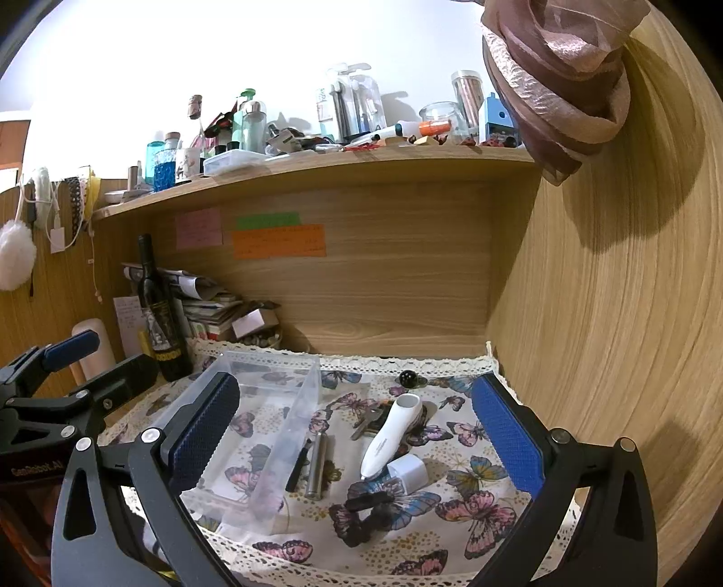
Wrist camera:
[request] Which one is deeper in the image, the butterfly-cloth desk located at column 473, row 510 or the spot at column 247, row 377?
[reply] spot at column 247, row 377
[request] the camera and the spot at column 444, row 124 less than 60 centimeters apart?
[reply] Yes.
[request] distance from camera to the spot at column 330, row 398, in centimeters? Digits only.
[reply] 42
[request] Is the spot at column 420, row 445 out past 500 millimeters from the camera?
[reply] No.
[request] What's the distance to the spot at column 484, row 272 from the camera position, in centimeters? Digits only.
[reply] 48
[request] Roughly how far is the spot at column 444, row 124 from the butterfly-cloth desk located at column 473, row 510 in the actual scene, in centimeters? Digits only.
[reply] 43
